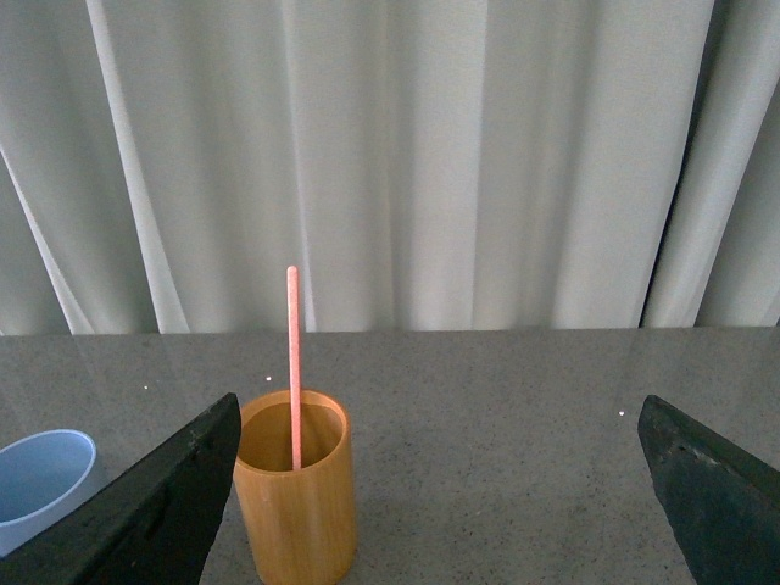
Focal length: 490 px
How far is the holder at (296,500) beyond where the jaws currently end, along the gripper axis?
Roughly 118 millimetres
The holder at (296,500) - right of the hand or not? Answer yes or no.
No
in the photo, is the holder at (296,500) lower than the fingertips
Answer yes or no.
Yes
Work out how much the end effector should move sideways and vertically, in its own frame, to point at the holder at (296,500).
66 millimetres to the left, 184 millimetres down
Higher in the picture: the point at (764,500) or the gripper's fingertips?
The gripper's fingertips
